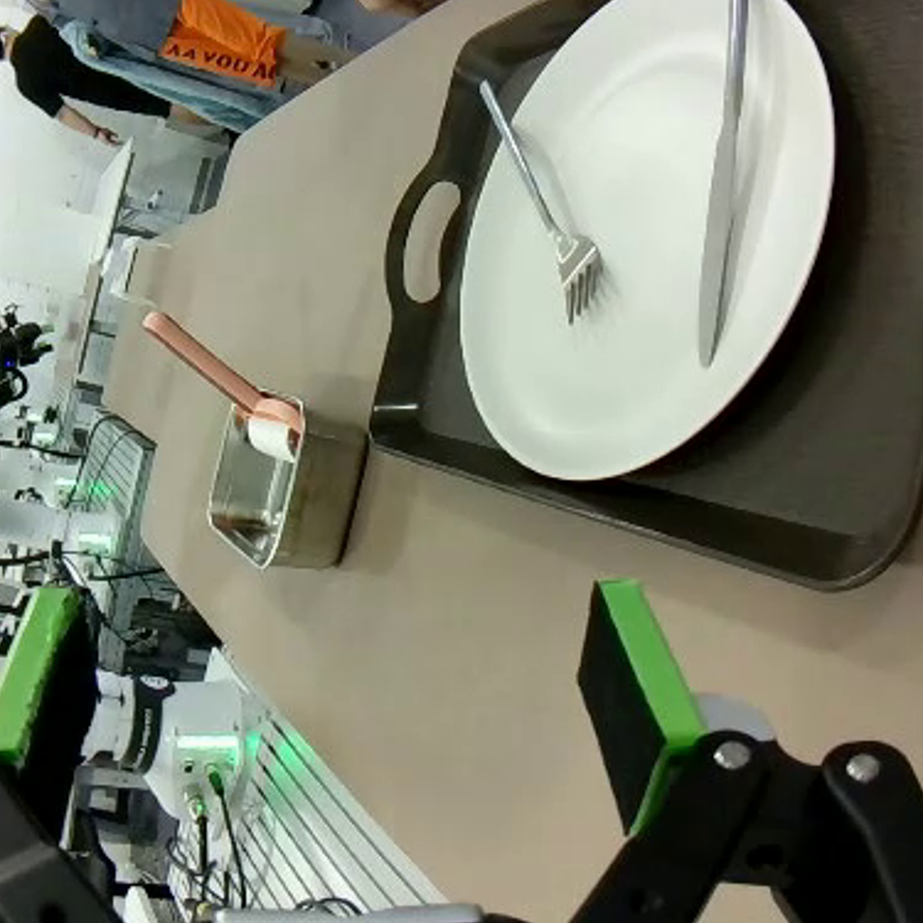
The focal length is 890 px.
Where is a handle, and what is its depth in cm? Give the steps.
Pixel: (161, 326)
Edge pixels: (149, 316), (257, 405)
Apparent size = √((257 - 149)² + (405 - 316)²) = 140 px
Real size ≈ 10.8 cm
Depth = focal length · real size / apparent size = 890 · 10.8 / 140 = 68.7 cm
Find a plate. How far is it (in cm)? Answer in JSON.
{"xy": [591, 399], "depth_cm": 41.2}
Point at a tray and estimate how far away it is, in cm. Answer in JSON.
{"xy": [801, 488], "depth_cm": 30.4}
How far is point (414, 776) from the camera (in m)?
0.484
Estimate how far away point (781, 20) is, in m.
0.330
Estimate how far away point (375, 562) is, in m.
0.594
